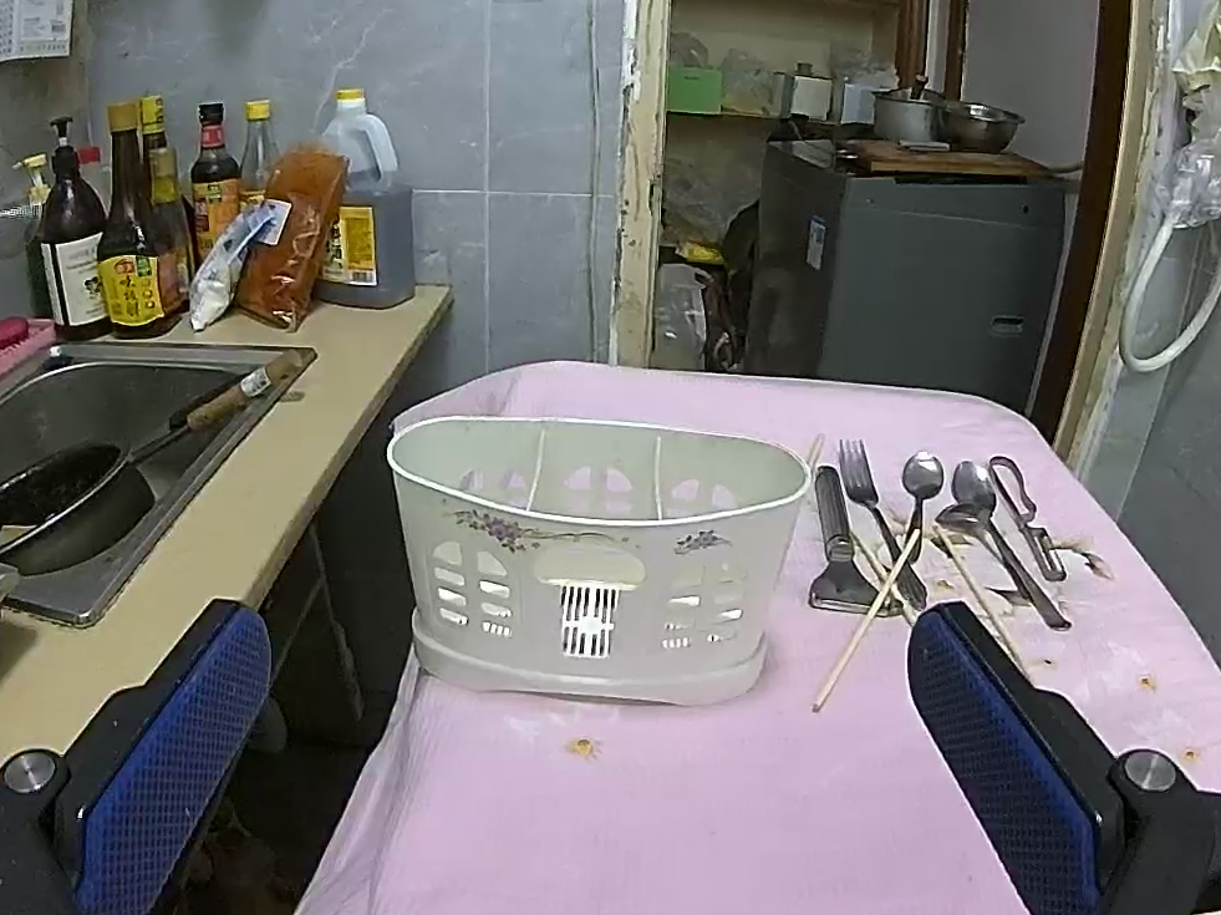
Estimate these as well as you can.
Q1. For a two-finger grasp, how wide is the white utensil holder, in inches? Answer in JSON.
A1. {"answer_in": 7.0}

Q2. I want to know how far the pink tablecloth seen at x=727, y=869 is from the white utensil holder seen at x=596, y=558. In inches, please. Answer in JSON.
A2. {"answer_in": 5.9}

